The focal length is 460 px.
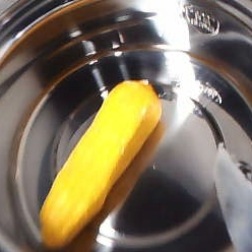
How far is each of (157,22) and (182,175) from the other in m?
0.114

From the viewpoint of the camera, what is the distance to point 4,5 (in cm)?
50.7

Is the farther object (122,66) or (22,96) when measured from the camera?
(122,66)

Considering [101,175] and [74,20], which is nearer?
[101,175]

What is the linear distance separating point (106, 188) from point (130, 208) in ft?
0.122

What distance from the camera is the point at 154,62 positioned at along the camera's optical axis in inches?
14.10

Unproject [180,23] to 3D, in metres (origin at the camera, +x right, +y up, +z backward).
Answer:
(0.038, 0.071, -0.322)

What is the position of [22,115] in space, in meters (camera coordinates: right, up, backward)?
(-0.078, 0.008, -0.342)

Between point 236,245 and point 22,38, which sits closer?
point 236,245

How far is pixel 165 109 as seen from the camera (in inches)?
14.64

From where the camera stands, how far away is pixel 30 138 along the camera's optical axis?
34.6 cm

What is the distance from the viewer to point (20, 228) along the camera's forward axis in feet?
0.996

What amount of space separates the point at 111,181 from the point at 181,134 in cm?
7.7

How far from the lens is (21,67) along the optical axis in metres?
0.334

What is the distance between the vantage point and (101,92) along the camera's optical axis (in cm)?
37.5

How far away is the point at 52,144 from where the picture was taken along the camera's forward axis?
35.6 cm

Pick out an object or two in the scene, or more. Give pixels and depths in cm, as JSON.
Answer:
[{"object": "corn", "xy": [99, 161], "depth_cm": 31.8}]

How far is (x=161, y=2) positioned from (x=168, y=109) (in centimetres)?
9.1
